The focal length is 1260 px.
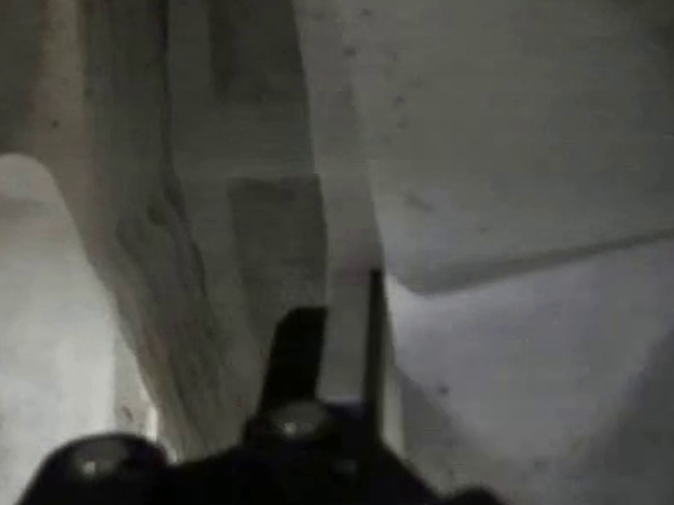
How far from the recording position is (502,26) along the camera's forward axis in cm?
13.4

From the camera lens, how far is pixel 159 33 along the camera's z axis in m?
0.173

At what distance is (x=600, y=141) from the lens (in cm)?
13.9

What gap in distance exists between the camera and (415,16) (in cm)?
13.5

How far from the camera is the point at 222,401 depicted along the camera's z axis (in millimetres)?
191

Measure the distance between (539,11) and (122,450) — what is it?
0.062 meters

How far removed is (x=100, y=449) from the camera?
0.122m

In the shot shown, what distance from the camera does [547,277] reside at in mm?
145

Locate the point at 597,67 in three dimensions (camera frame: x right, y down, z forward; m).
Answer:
(0.029, -0.020, 0.135)

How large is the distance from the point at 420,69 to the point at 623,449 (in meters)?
0.053

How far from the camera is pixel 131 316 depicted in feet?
0.562

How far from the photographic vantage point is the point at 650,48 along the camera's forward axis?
0.441 feet

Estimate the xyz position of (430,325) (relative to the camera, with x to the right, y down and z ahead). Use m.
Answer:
(0.011, 0.009, 0.148)

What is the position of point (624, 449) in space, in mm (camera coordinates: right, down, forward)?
(35, 24, 151)

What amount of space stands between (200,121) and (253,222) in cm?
1.7
